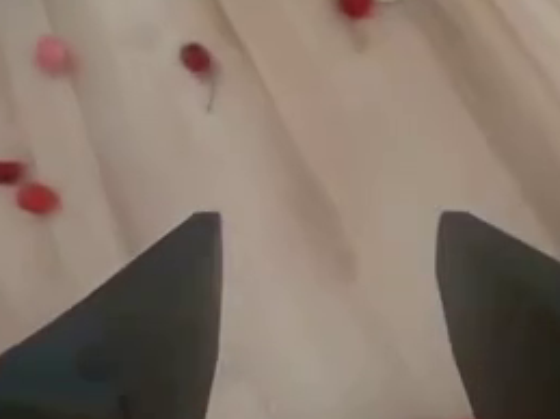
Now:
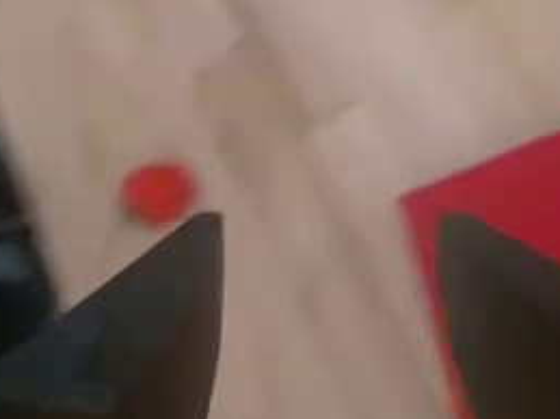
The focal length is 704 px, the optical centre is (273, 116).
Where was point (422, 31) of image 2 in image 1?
[303, 310]
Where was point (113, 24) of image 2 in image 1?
[20, 263]
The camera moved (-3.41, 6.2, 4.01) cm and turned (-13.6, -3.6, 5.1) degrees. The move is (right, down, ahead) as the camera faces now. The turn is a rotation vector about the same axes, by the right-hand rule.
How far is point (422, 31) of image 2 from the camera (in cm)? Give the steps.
Match in image 1: (303, 310)
Lens distortion: small
Corrected for the turn = (303, 310) rotated by (13.6, 3.6, -5.1) degrees = (355, 134)
Parallax in y = 134 - 31 = 103 px
Pixels from centre = 134 - 116 = 18 px
Depth = (focal length · move down - pixels from centre · move ahead) / parallax = (704 · 6.2 - 18 · 4.01) / 103 = (4364.8 - 72.18) / 103 = 4292.62 / 103 = 41.7 cm
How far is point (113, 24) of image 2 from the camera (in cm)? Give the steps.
Match in image 1: (20, 263)
Lens distortion: small
Corrected for the turn = (20, 263) rotated by (13.6, 3.6, -5.1) degrees = (80, 112)
Parallax in y = 112 - 24 = 88 px
Pixels from centre = 112 - 116 = -4 px
Depth = (focal length · move down - pixels from centre · move ahead) / parallax = (704 · 6.2 - (-4) · 4.01) / 88 = (4364.8 - (-16.04)) / 88 = 4380.84 / 88 = 49.8 cm
